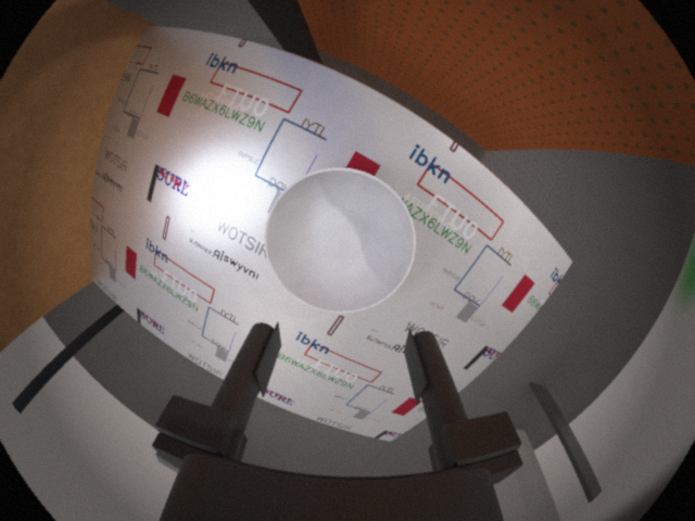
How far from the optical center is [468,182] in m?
0.310

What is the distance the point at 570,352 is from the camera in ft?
4.576

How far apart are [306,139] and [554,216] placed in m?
1.423

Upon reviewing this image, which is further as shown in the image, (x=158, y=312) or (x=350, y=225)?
(x=158, y=312)

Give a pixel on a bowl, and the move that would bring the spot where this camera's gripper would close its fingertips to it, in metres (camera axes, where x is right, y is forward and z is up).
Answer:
(340,240), offset (-0.008, 0.240, 0.065)

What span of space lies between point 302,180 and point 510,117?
0.706 meters

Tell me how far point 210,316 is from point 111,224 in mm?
325

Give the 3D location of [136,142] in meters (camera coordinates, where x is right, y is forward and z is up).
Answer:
(-0.394, 0.293, 0.220)

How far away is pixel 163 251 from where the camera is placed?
37.1 cm

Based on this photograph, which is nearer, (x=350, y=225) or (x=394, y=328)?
(x=350, y=225)

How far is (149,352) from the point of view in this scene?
157.7 centimetres

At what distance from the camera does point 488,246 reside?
1.125ft

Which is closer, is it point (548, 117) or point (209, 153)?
point (209, 153)

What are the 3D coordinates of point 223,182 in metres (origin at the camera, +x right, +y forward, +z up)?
(-0.189, 0.324, 0.118)

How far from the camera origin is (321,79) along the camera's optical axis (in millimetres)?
266

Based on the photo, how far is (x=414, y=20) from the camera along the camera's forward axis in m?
0.363

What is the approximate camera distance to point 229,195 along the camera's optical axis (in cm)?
33.1

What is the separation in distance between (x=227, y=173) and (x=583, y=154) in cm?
174.3
